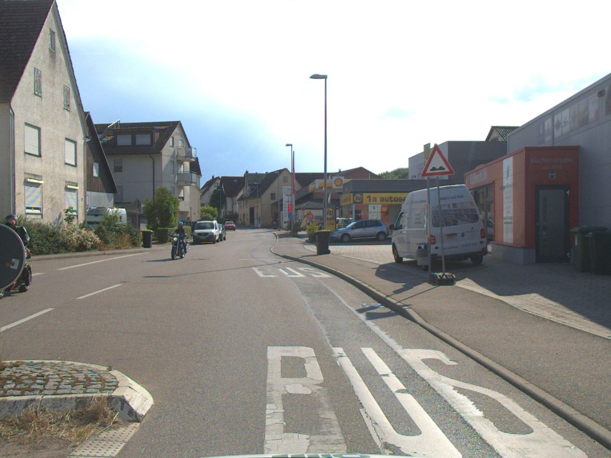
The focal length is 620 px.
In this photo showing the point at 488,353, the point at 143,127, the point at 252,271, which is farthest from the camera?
the point at 143,127

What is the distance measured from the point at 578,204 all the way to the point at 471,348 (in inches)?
449

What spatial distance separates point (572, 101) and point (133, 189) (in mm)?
55305

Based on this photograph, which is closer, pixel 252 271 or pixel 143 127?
pixel 252 271

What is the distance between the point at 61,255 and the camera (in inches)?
1063

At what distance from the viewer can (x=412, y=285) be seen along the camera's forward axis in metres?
14.6

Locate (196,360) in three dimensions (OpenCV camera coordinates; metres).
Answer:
(-1.21, 1.38, 6.79)

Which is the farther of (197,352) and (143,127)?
(143,127)

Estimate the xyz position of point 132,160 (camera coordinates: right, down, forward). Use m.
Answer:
(-18.82, -7.10, 66.62)

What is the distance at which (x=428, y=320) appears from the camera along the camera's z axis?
33.1ft

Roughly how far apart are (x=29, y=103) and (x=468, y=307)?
25.8 m

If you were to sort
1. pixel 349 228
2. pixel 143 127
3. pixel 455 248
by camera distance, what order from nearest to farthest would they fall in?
pixel 455 248 < pixel 349 228 < pixel 143 127

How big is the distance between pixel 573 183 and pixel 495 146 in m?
30.3

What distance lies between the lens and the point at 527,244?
17550 mm

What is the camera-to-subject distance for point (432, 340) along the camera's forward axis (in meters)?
8.61

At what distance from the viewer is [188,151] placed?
70373 mm

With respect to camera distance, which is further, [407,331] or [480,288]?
[480,288]

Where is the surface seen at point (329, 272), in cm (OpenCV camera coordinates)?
(76, 134, 1986)

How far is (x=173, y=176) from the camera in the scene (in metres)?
69.1

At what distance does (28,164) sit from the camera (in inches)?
1162

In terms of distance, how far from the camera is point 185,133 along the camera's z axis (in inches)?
2866

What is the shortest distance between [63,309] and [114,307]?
2.88 feet

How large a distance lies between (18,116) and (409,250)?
1946cm
